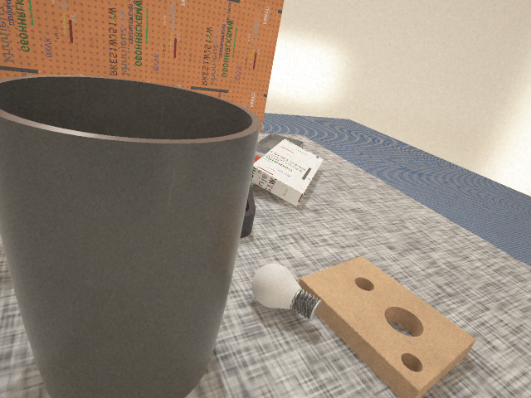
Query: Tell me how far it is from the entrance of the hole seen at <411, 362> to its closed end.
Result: 0.009m
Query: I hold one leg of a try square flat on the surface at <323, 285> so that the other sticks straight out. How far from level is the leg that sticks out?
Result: 90°
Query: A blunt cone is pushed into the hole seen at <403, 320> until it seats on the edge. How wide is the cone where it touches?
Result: 0.028m
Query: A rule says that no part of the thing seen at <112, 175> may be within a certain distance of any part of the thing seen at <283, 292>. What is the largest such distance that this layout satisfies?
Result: 0.034m
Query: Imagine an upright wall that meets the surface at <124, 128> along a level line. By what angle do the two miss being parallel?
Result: 0°
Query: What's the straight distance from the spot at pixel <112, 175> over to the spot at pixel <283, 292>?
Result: 0.165m
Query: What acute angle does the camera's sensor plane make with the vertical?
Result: 26°
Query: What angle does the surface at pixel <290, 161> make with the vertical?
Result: 76°
